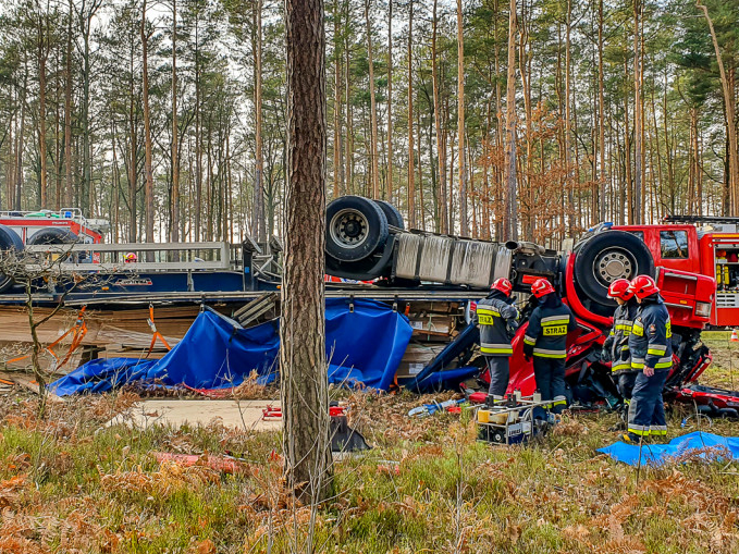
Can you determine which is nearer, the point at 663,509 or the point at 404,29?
the point at 663,509

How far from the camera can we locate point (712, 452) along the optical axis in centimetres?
432

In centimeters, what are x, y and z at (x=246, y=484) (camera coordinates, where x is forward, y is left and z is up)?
(332, 75, -126)

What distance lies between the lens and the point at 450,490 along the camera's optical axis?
3.51 metres

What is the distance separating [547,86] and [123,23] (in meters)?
17.8

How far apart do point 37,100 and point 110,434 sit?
23.8 meters

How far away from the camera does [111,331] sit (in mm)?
8181

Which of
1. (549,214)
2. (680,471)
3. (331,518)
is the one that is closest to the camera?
(331,518)

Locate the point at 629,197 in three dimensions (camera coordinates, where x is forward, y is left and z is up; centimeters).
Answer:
(2540, -1157, 354)

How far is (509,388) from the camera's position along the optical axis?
6.68 meters

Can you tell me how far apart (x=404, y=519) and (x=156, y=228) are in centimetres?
4101

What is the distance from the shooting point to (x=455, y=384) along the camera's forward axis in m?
7.31

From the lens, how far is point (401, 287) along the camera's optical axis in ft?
27.9

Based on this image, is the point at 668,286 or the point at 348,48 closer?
the point at 668,286

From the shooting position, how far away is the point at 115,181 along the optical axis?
3513 cm

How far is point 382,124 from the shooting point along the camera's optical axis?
29543mm

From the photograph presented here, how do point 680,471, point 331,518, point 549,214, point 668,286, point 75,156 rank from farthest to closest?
point 75,156, point 549,214, point 668,286, point 680,471, point 331,518

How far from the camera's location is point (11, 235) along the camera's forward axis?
8.34 m

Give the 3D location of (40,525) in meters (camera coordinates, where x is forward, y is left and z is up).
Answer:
(2.69, 1.65, -1.25)

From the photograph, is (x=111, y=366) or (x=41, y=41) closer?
(x=111, y=366)

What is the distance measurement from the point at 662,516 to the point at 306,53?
3181 mm

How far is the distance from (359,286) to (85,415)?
13.5ft

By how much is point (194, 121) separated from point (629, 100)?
20712mm
